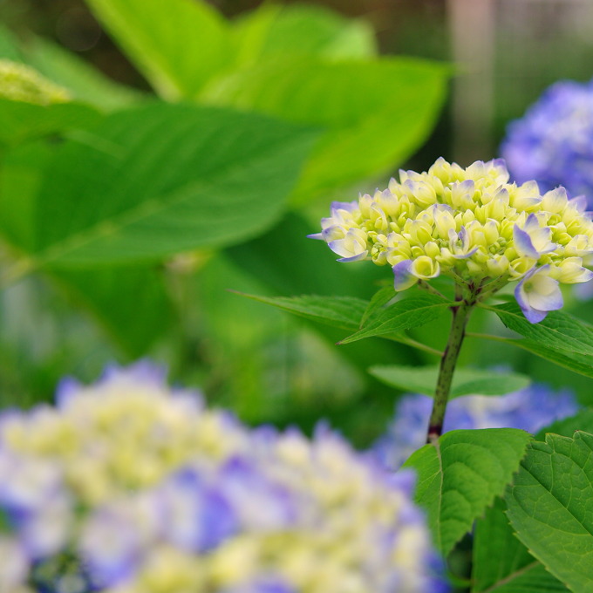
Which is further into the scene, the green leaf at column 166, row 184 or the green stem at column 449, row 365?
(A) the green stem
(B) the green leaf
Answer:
B
